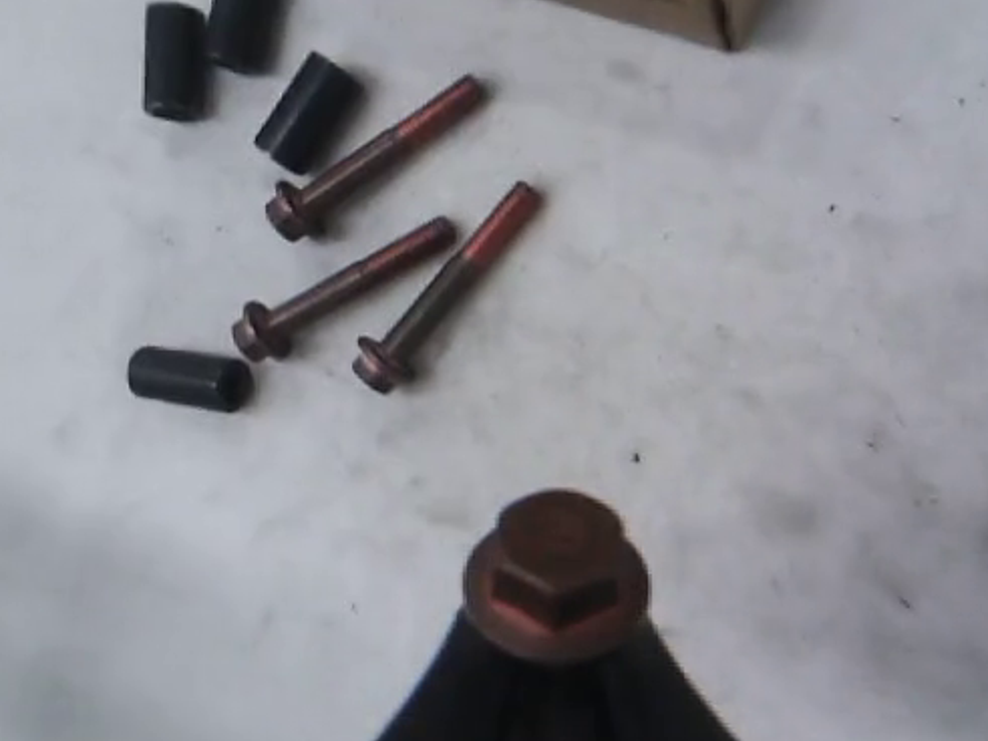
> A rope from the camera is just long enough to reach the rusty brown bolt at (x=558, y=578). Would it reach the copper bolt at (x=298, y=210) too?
no
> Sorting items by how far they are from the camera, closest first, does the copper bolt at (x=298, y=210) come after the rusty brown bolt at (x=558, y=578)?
yes
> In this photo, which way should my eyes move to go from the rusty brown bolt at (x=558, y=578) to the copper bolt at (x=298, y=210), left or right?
left
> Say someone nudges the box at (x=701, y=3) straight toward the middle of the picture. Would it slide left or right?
left
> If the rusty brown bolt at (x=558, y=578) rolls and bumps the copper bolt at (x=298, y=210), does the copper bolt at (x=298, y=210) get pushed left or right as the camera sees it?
left
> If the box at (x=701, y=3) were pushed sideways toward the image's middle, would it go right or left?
left
